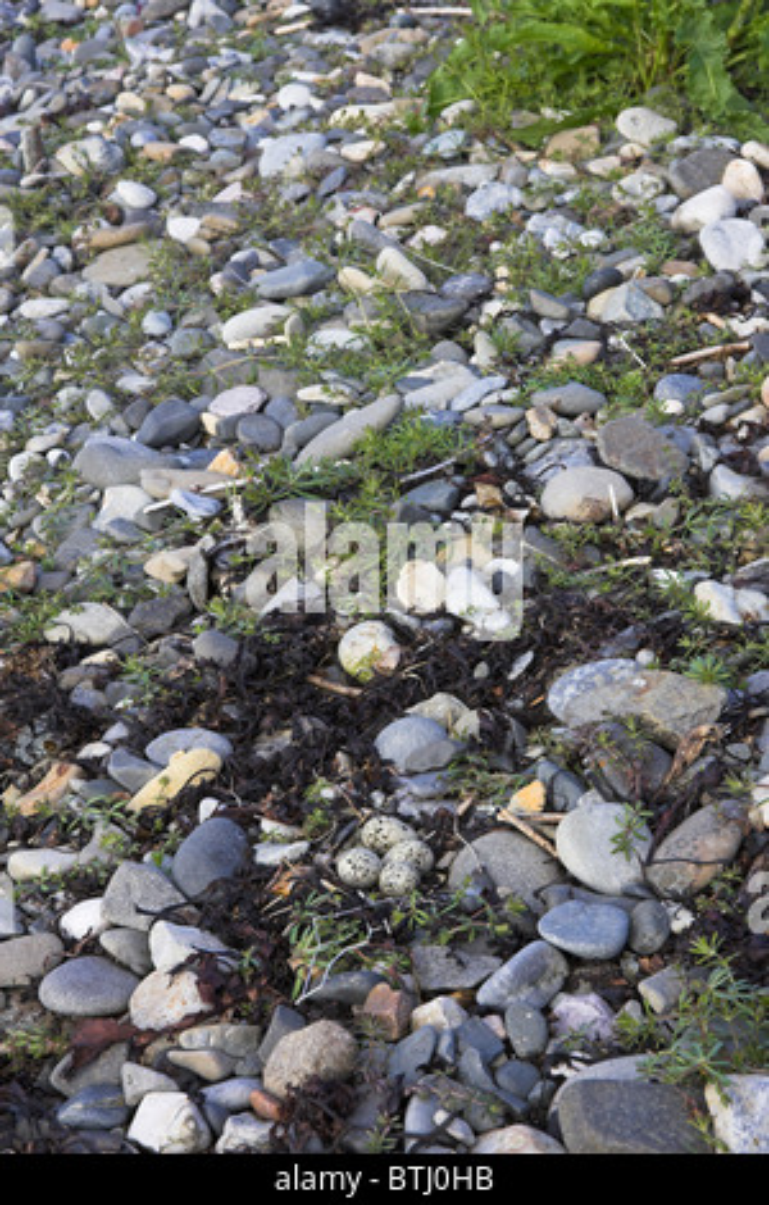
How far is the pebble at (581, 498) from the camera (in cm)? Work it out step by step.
Edge pixels: (540, 497), (633, 494)
Physical size: about 26.0 cm
Apparent size = sqrt((633 - 540)^2 + (497 - 494)^2) = 93 px
Focal length: about 1280 px
Depth = focal length * physical size / apparent size = 1280 * 26.0 / 93 = 357.8 cm
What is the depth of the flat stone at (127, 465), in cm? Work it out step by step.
Edge pixels: (75, 456), (167, 467)
Physical size: about 30.4 cm
Apparent size = sqrt((167 - 75)^2 + (467 - 456)^2) = 93 px
Depth = focal length * physical size / apparent size = 1280 * 30.4 / 93 = 418.4 cm
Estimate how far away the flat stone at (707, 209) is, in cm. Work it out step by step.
Edge pixels: (670, 225), (733, 197)
Physical size: about 24.8 cm
Apparent size = sqrt((733 - 670)^2 + (225 - 197)^2) = 69 px
Depth = focal length * physical size / apparent size = 1280 * 24.8 / 69 = 460.1 cm
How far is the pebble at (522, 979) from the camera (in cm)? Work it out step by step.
Edge pixels: (486, 1009), (550, 945)
Physical size: about 17.7 cm
Apparent size = sqrt((550 - 486)^2 + (1009 - 945)^2) = 91 px
Depth = focal length * physical size / apparent size = 1280 * 17.7 / 91 = 249.0 cm
